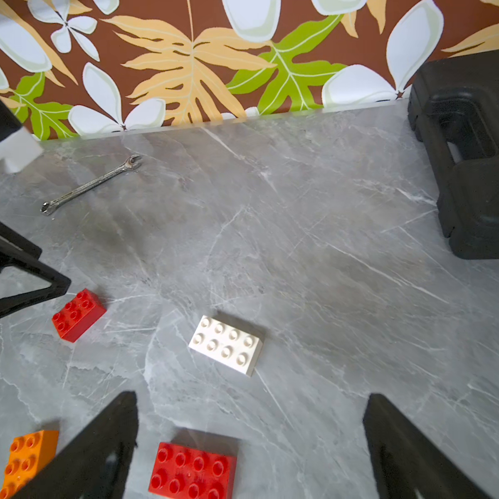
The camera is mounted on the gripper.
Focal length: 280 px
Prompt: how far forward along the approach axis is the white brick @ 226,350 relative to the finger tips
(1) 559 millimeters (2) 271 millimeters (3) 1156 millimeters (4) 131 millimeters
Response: 4

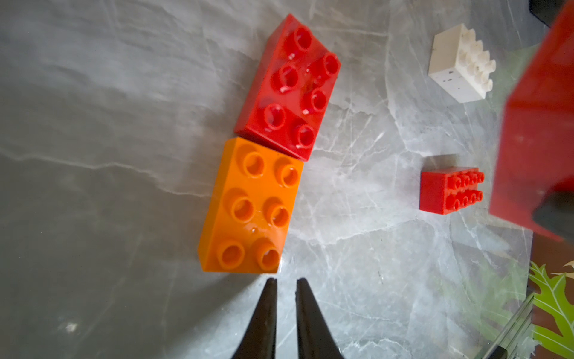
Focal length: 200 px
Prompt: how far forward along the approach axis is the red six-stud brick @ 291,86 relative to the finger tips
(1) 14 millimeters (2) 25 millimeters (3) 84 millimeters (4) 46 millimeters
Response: 2

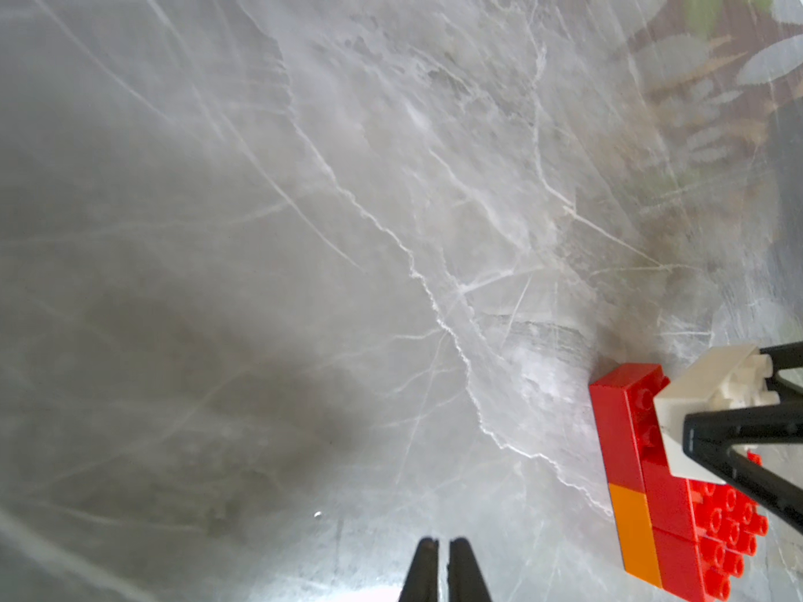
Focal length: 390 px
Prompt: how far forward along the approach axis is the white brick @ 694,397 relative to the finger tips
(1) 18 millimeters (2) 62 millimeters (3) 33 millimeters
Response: 2

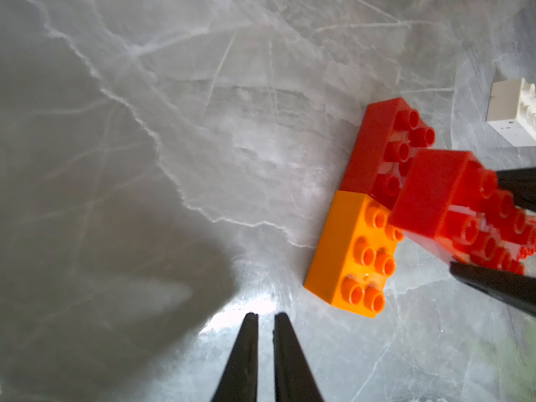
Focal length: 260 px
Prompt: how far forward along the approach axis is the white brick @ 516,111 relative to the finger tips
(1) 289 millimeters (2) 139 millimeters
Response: 2

